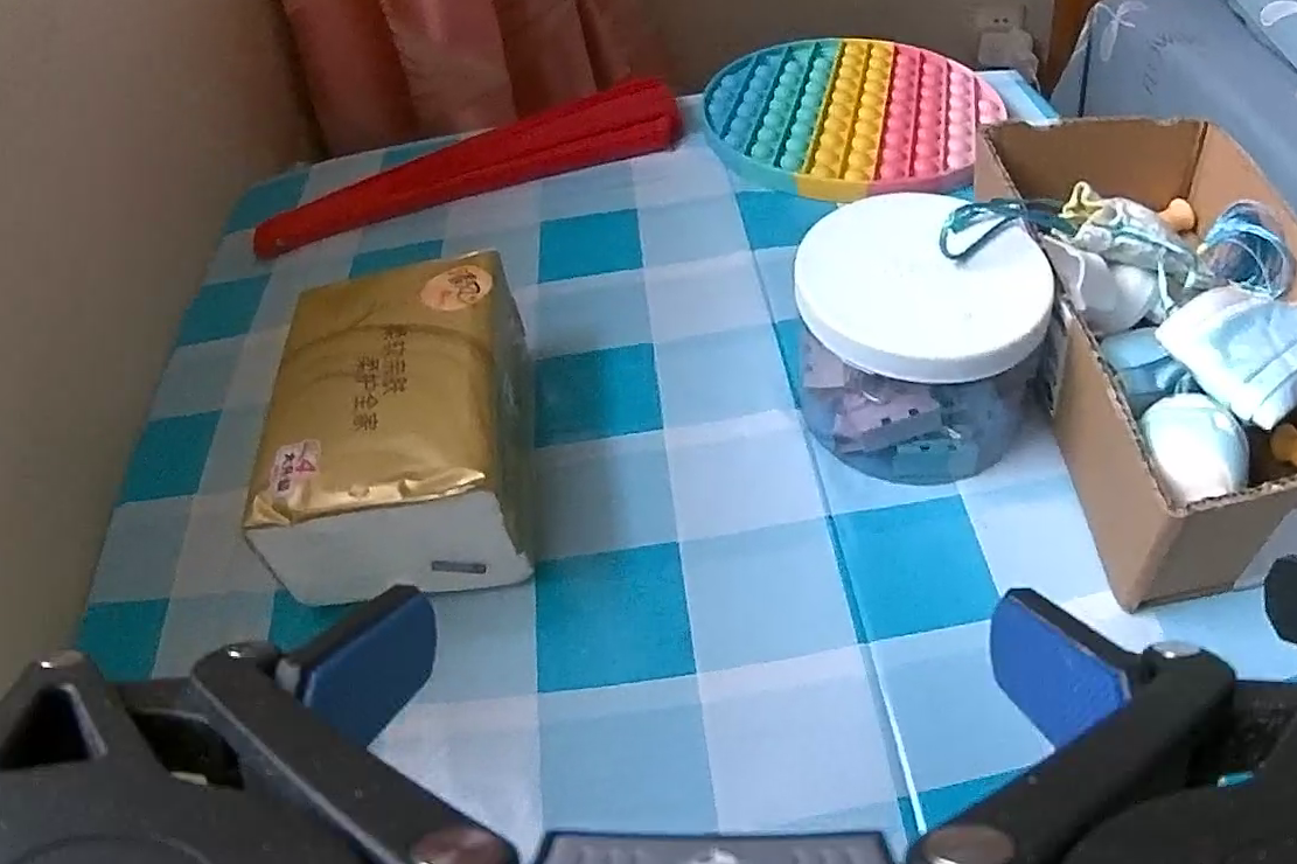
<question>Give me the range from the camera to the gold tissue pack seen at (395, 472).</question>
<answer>27.9cm</answer>
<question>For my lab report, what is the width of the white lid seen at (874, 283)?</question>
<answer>9.7cm</answer>
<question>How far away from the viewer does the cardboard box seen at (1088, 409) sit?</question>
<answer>30.0cm</answer>
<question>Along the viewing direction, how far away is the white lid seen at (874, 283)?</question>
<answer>31.3cm</answer>
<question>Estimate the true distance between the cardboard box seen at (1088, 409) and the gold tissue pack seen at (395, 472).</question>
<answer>24.6cm</answer>
